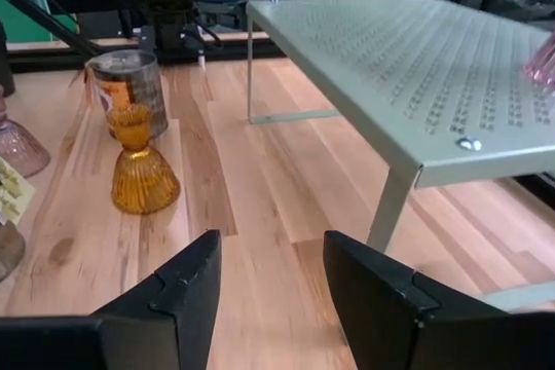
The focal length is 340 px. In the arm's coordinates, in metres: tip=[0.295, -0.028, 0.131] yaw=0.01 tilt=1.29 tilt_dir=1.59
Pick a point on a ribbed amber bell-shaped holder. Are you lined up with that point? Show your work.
Ribbed amber bell-shaped holder: at (145, 183)
Where the gripper would land if lowered straight down: below the picture
Error right in the picture ≈ -0.112 m
Error up in the picture ≈ 0.181 m
Picture right, in the arm's axes = (cos(yaw), sin(yaw)) = (cos(0.01), sin(0.01)) = (1.000, 0.010)
Picture up, in the arm's axes = (-sin(yaw), cos(yaw)) = (-0.010, 1.000)
Move = error right × picture right + error up × picture up = -0.112 × (1.000, 0.010) + 0.181 × (-0.010, 1.000) = (-0.114, 0.180) m
Goal = tip + move = (0.295, -0.028) + (-0.114, 0.180) = (0.181, 0.152) m
Length of the move = √((-0.114)² + 0.180²) = 0.213 m
Lined up (within 0.02 m)? 0.213 ≥ 0.02, so no
